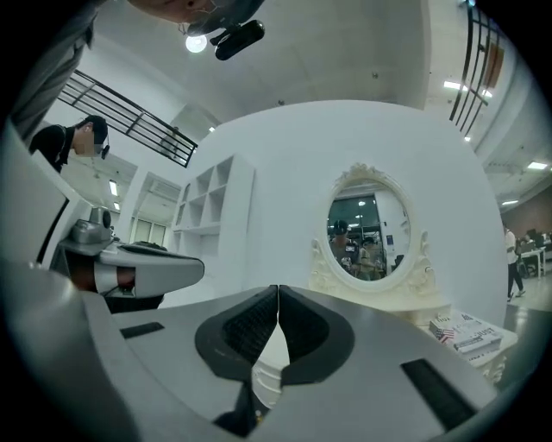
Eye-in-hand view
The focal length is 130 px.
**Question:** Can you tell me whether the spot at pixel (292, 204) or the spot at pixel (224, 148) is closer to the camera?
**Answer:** spot at pixel (292, 204)

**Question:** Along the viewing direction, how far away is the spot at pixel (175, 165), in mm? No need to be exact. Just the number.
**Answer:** 2241

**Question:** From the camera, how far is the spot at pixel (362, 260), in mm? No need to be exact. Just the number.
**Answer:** 611

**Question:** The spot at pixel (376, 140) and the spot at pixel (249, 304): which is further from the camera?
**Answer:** spot at pixel (376, 140)

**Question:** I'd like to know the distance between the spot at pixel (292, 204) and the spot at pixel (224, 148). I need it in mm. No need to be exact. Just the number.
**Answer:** 1512

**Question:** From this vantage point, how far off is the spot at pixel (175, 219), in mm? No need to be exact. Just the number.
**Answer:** 1332

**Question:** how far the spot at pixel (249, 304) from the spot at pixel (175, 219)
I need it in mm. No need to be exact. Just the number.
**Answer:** 1768

